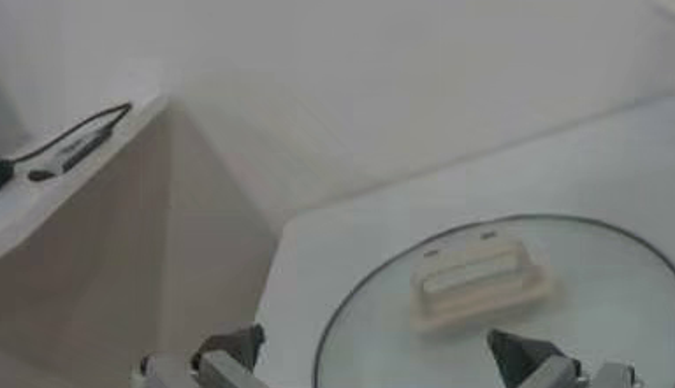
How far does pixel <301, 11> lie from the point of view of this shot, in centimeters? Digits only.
64
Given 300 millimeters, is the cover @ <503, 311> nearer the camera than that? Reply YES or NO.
NO.
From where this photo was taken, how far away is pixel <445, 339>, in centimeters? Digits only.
44
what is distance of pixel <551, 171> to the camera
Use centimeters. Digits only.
59
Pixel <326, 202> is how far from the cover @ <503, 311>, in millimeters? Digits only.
347
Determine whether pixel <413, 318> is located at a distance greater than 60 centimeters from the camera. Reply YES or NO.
NO.
